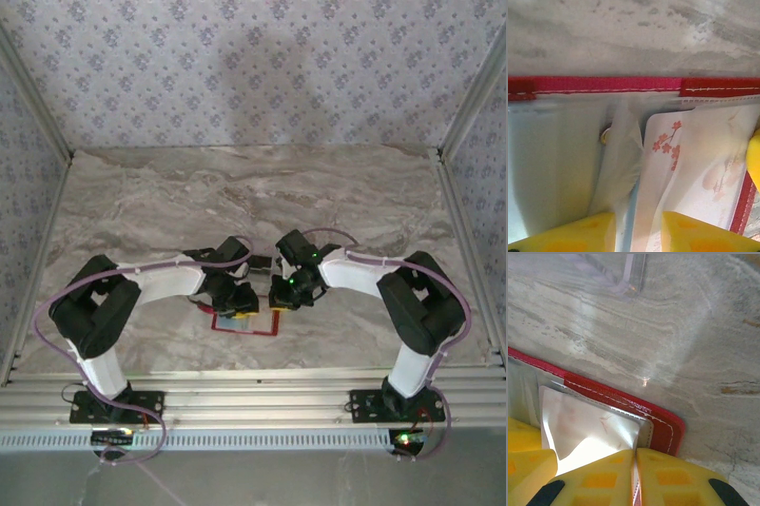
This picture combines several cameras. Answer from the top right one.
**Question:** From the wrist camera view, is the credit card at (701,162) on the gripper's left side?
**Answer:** no

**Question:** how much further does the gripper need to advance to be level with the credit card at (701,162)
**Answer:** about 0.6 in

